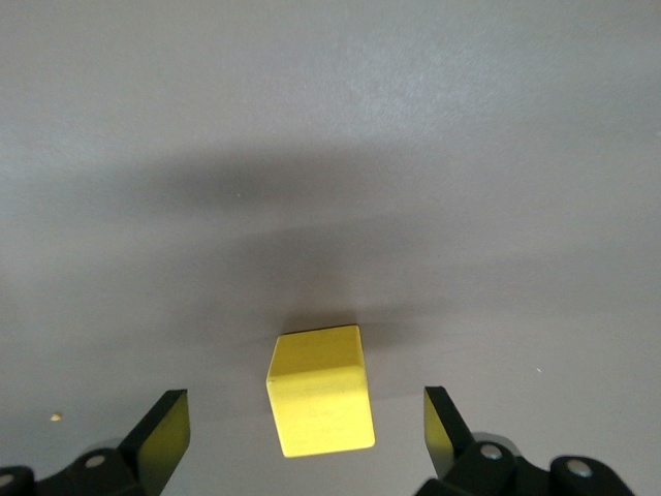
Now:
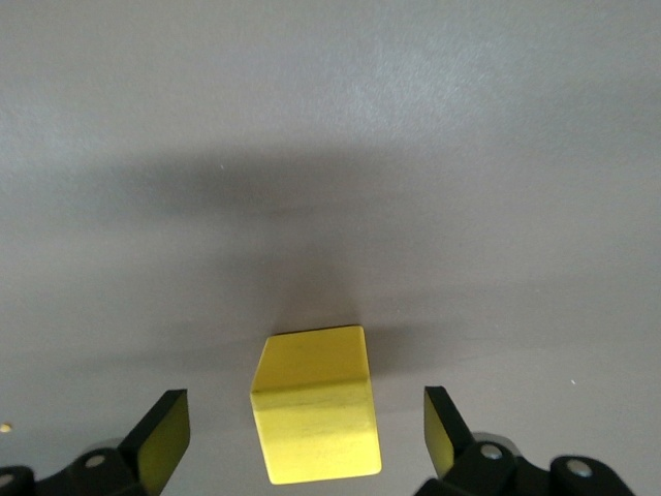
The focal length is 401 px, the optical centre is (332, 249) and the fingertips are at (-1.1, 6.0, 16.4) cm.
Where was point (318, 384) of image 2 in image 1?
[322, 373]
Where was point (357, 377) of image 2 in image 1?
[355, 369]
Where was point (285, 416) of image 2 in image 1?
[295, 400]
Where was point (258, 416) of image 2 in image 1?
[273, 400]
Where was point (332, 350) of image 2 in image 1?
[333, 346]
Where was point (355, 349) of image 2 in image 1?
[353, 346]
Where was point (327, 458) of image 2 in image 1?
[330, 434]
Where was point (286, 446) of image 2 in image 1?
[296, 425]
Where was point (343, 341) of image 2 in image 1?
[342, 339]
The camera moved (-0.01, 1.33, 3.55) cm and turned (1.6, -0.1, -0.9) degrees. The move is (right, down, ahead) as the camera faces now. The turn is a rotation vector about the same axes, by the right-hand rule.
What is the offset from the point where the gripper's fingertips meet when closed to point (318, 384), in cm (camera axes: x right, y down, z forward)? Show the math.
Match in image 1: (322, 373)
Lens distortion: small
Without the rotation = (322, 373) rotated by (-1.6, 0.1, 0.9) degrees = (321, 385)
Parallax in x = 321 - 318 = 3 px, too small to triangulate
Depth: about 16.3 cm
Right of the camera = (x - centre x) * depth / focal length = (318 - 332) * 16.3 / 401 = -0.6 cm
Down from the camera = (y - centre y) * depth / focal length = (384 - 249) * 16.3 / 401 = 5.5 cm
From the fingertips = (right, down, depth) - fingertips = (-0.6, 5.5, 16.3) - (-1.1, 6.0, 16.4) = (0.5, -0.5, -0.1) cm
Between the fingers? yes
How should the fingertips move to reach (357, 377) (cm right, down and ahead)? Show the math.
Match in image 1: (355, 369)
Lens distortion: small
Without the rotation = (355, 369) rotated by (-1.6, 0.1, 0.9) degrees = (354, 382)
Parallax in y = 382 - 377 = 5 px, too small to triangulate
Depth: about 16.3 cm
Right of the camera = (x - centre x) * depth / focal length = (357 - 332) * 16.3 / 401 = 1.0 cm
Down from the camera = (y - centre y) * depth / focal length = (377 - 249) * 16.3 / 401 = 5.2 cm
From the fingertips = (right, down, depth) - fingertips = (1.0, 5.2, 16.3) - (-1.1, 6.0, 16.4) = (2.1, -0.8, -0.1) cm
Between the fingers? maybe
